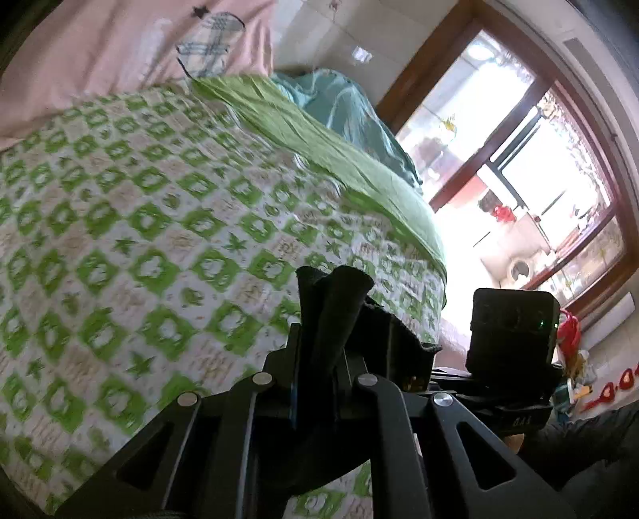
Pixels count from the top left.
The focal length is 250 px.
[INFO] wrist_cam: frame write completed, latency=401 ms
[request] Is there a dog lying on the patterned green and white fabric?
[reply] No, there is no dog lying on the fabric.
[request] Tell me the distance between the spot @ (331, 315) and the spot at pixel (229, 124). (in centimeters) No need to be exact. Answer in JSON.
[reply] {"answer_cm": 39}
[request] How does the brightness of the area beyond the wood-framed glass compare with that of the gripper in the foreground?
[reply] The area beyond the glass is very bright, whereas the gripper appears dark.
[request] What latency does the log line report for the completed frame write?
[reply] The log line reports a latency of 401 ms.
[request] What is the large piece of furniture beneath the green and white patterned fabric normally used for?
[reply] It is normally used for sleeping or resting.
